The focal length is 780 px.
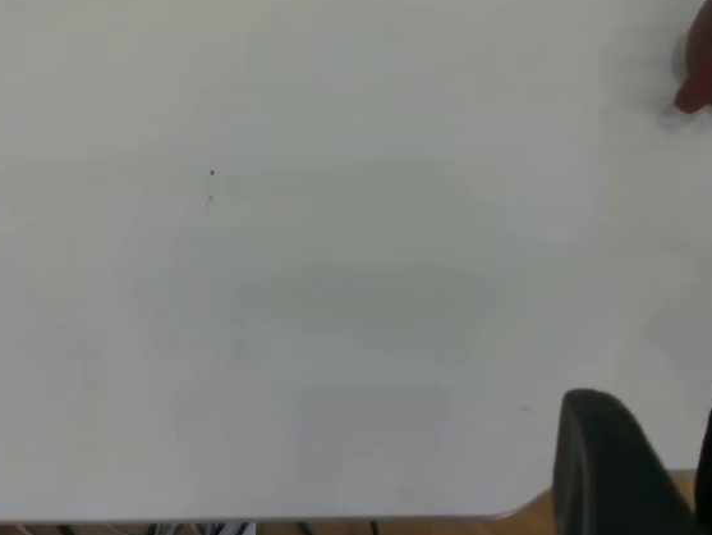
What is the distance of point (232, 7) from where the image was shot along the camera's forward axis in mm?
613

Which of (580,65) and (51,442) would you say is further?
(580,65)

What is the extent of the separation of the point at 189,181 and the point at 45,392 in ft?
0.550

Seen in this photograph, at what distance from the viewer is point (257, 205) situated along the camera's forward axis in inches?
21.13

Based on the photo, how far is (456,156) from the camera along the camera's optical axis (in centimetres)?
54.8

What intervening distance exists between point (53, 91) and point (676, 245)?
45.3 centimetres

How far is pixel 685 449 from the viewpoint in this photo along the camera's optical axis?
17.97 inches

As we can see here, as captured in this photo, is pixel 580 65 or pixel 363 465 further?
pixel 580 65

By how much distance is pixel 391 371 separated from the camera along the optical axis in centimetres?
48.3

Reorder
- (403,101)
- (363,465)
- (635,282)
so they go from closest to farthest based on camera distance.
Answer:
(363,465)
(635,282)
(403,101)

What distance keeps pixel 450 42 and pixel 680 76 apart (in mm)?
168

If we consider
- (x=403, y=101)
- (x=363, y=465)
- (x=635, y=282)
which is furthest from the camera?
(x=403, y=101)

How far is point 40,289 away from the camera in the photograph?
516 millimetres

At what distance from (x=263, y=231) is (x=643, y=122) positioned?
0.909ft

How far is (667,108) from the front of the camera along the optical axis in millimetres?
558

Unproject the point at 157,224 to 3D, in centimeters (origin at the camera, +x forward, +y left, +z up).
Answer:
(53.3, 13.4, 2.9)

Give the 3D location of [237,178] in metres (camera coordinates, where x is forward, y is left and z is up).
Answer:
(0.546, 0.083, 0.062)

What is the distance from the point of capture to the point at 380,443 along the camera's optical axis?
0.466m

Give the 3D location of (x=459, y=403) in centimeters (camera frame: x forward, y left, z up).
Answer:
(47.3, -6.3, -8.2)

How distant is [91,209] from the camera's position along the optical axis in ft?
1.771

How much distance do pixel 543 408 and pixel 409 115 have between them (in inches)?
8.98

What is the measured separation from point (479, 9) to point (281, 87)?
0.541ft

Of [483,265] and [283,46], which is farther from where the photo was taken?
[283,46]
